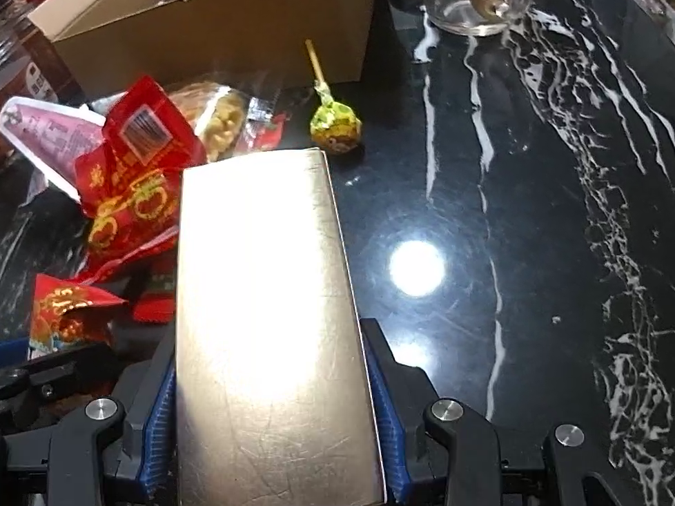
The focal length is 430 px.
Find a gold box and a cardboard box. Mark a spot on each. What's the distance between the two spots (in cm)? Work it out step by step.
Gold box: pixel (266, 330), depth: about 9.7 cm
Cardboard box: pixel (228, 19), depth: about 24.4 cm
Gap in the image plane: about 15.0 cm
Depth gap = 24.4 - 9.7 = 14.7 cm
Straight-line distance = sqrt(gap in the image plane^2 + depth gap^2) = sqrt(15.0^2 + 14.7^2) = 21.0 cm
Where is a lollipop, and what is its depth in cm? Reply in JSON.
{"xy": [335, 126], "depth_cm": 21.1}
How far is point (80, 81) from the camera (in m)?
0.324
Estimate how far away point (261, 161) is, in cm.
12.6
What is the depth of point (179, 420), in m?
0.087
